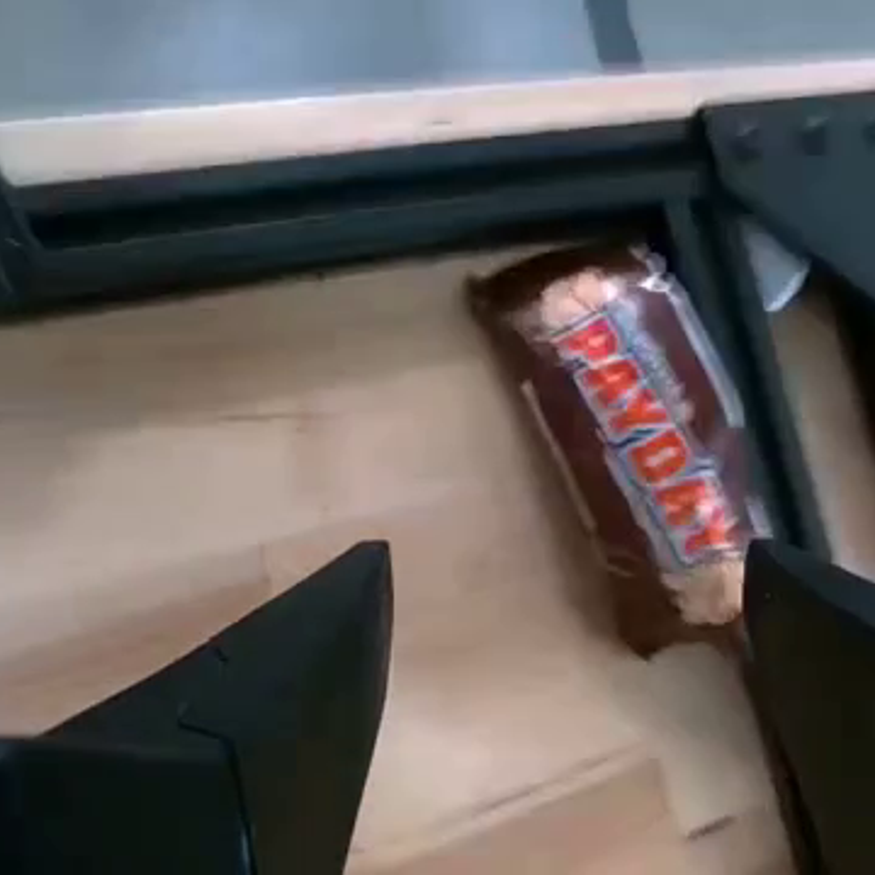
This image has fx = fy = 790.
How far the fingers are from the dark brown candy bar at pixel [584, 314]?
(A) 11.2 cm (B) 7.4 cm
-> B
